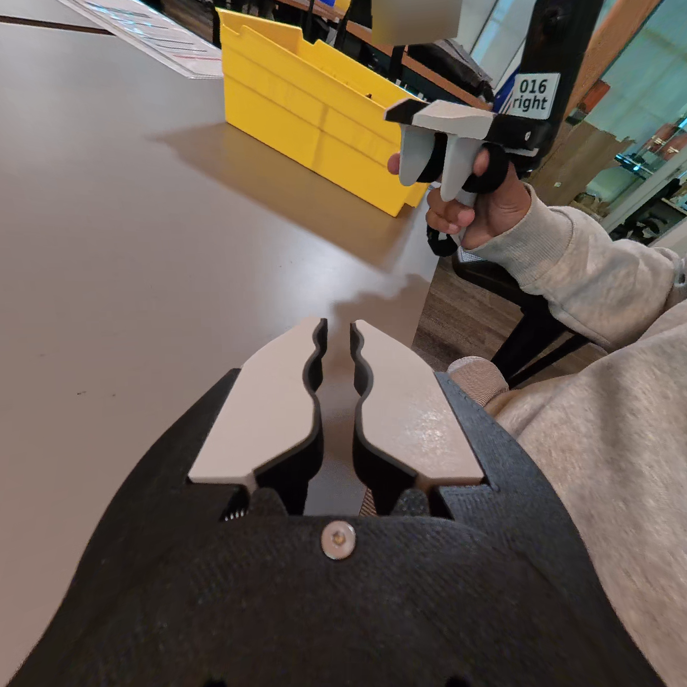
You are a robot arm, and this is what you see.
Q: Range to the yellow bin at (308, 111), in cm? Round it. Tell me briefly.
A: In this image, the depth of the yellow bin at (308, 111) is roughly 35 cm.
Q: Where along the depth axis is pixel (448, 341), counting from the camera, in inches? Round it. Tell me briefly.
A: Relative to the camera, pixel (448, 341) sits at a depth of 59 in.
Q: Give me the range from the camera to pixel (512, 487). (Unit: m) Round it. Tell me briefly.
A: The camera is separated from pixel (512, 487) by 0.06 m.
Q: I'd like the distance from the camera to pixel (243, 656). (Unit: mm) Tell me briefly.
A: Measured from the camera, pixel (243, 656) is 38 mm away.
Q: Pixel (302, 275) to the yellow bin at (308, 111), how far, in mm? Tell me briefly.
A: As the crow flies, pixel (302, 275) to the yellow bin at (308, 111) is 235 mm.
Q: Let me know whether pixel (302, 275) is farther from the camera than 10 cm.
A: yes
